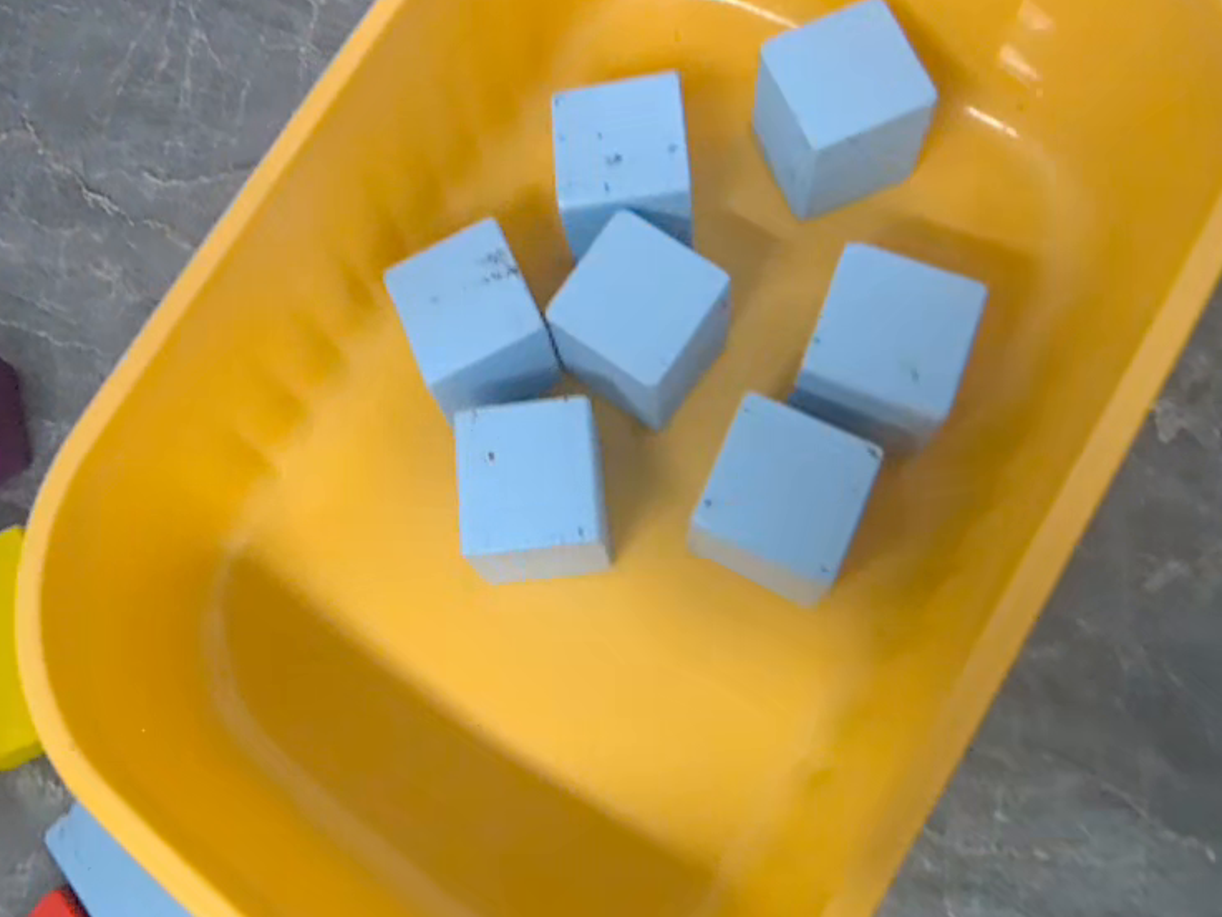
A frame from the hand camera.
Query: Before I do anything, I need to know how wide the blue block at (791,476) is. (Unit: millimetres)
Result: The blue block at (791,476): about 30 mm.
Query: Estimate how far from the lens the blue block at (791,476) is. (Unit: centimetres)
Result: Somewhere near 22.6 cm.
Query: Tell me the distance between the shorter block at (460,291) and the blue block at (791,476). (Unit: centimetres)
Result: It's about 8.2 cm.
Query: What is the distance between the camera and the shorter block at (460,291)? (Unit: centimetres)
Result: Around 25.2 cm.
